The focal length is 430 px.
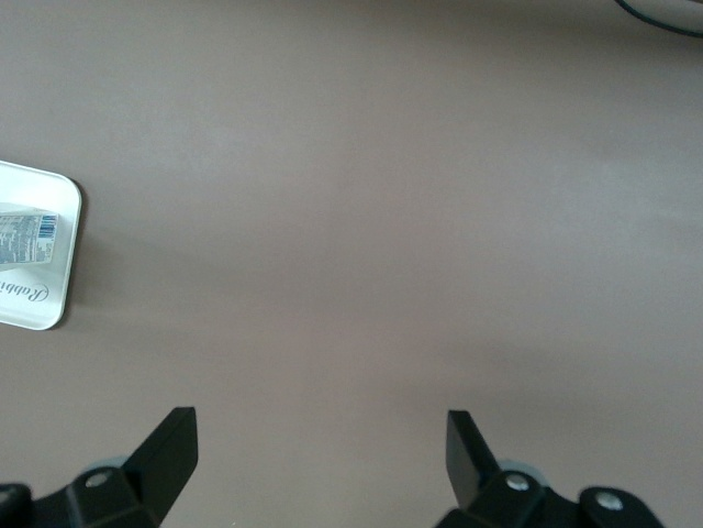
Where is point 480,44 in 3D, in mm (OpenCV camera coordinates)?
(169, -295, 564)

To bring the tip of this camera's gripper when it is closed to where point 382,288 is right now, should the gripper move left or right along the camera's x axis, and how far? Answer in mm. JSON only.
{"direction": "right", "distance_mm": 51}

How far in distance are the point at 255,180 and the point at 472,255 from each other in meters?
0.318

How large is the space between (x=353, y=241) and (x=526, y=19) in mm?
375

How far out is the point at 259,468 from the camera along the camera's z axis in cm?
62.7

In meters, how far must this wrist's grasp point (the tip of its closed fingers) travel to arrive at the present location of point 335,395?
0.468

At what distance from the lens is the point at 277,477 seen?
0.629 metres

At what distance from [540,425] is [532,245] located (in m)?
0.263

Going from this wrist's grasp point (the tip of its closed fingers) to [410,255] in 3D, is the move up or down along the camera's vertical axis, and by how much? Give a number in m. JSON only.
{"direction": "up", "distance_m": 0.074}

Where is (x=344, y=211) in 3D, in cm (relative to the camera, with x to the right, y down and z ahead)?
(-1.4, -7.4, 58.7)

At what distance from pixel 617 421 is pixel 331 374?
1.395 ft

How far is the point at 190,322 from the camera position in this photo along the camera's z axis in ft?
1.982

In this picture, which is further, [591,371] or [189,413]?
[591,371]

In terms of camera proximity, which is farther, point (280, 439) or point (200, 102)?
point (280, 439)

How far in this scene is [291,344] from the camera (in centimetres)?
60.7

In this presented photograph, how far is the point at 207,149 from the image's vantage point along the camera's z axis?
1.900ft

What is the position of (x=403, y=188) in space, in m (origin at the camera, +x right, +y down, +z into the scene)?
(0.068, -0.106, 0.584)

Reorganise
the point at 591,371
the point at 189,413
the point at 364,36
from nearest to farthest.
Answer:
the point at 189,413 < the point at 364,36 < the point at 591,371

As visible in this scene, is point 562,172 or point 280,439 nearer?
point 562,172

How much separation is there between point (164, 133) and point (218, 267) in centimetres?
19.7

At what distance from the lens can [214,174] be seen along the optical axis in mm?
583

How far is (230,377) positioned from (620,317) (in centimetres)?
56.5

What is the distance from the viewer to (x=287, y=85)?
0.570 metres

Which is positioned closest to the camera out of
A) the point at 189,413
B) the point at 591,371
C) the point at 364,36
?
the point at 189,413

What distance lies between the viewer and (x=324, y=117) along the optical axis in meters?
0.574

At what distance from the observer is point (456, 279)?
597mm

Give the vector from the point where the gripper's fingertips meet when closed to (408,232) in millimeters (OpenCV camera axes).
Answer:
(85, -105, 426)
